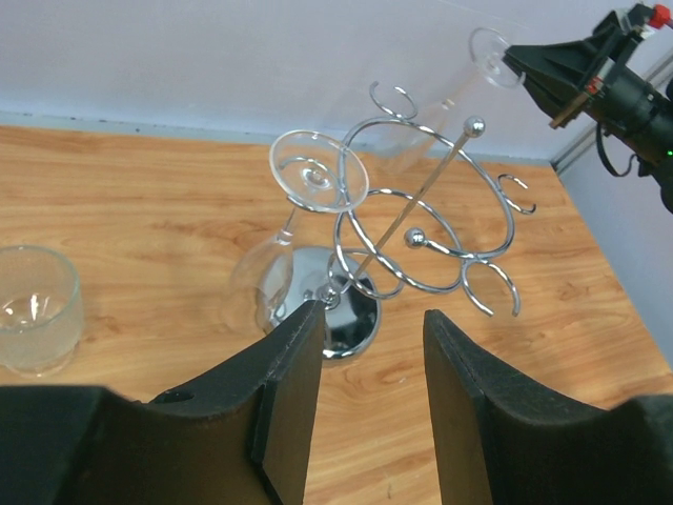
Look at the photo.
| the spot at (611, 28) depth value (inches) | 17.0 |
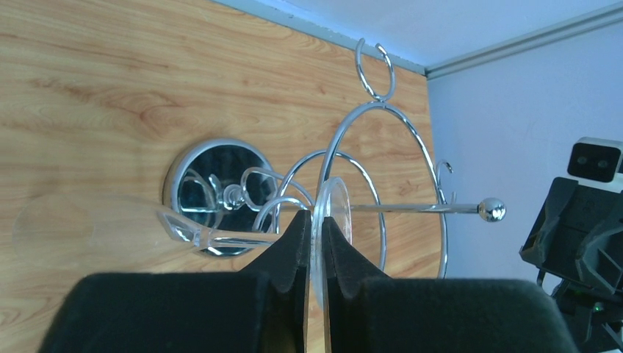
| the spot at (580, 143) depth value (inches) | 13.6 |
